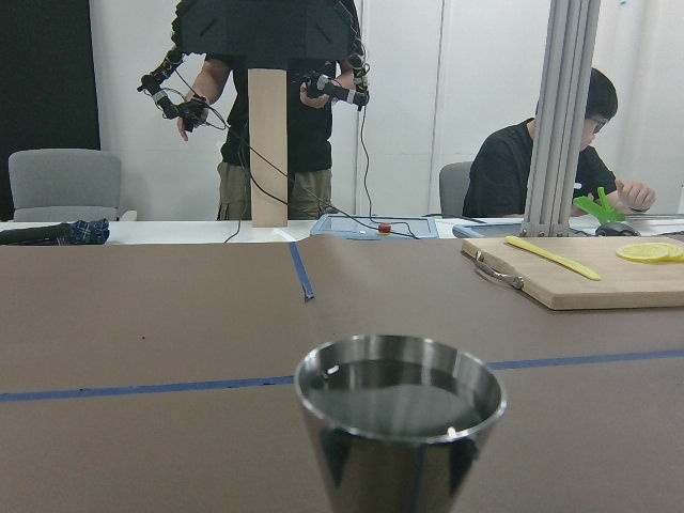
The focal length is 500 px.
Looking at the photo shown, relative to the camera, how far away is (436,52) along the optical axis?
2.571 m

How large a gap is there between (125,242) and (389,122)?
70.82 inches

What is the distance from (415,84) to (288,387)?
8.216 feet

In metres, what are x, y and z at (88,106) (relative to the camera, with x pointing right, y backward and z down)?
(-1.158, -2.256, -0.697)

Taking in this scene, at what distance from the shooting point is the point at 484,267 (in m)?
0.594

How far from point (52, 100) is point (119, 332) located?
2232 millimetres

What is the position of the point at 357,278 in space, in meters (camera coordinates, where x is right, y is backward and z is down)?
(0.017, -0.572, 0.022)

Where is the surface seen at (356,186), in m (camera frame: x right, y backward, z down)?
(0.074, -2.686, -0.394)

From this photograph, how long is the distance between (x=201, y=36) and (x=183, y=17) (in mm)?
56

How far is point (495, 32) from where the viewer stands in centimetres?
260.2

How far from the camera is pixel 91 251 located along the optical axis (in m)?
0.657

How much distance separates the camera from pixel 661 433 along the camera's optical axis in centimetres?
29.6

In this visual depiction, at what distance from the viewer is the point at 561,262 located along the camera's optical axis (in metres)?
0.581

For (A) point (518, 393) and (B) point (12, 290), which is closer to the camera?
(A) point (518, 393)

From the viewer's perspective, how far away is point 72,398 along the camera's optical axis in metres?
0.316

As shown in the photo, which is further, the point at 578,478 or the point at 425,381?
the point at 578,478

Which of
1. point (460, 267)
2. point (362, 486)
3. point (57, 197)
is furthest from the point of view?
point (57, 197)

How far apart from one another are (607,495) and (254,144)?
1159 mm

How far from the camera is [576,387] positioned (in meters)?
0.346

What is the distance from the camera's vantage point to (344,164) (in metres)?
2.639

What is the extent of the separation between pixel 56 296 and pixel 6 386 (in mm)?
181

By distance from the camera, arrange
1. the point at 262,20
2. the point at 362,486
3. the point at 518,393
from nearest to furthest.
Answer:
1. the point at 362,486
2. the point at 518,393
3. the point at 262,20

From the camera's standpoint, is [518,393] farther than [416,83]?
No
